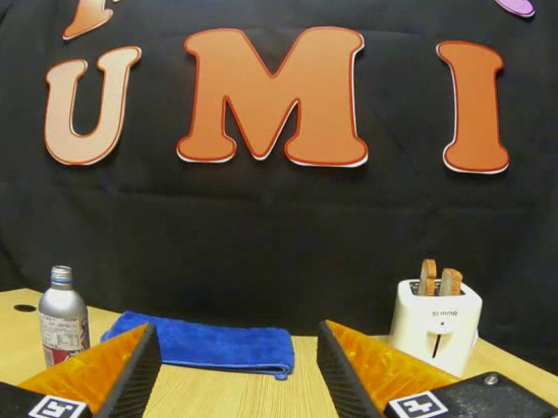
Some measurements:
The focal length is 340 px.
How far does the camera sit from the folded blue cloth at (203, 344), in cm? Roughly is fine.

Close to 54 centimetres.

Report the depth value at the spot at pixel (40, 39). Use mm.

It's about 663 millimetres away.

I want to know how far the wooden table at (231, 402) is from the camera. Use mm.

Estimated at 379 millimetres.

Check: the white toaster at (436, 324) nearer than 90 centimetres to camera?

yes

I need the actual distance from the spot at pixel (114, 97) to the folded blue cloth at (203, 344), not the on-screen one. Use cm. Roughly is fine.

Approximately 63 centimetres.

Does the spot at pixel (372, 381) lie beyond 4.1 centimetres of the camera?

yes

